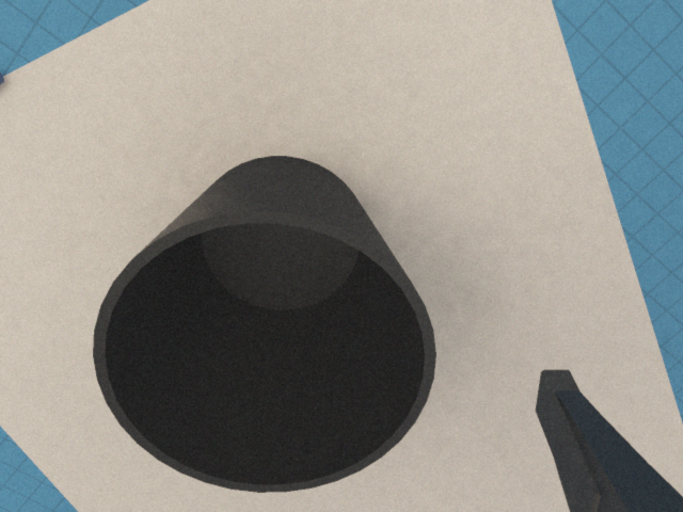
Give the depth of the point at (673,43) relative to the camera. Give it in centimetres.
22.1 cm.
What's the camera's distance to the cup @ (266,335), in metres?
It's about 0.245 m away.
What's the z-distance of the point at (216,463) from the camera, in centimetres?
Approximately 19.9 cm.
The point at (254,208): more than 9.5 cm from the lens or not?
Yes
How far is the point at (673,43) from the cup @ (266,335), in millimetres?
Somewhere around 165 mm.
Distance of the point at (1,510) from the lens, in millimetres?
Roughly 303 mm.
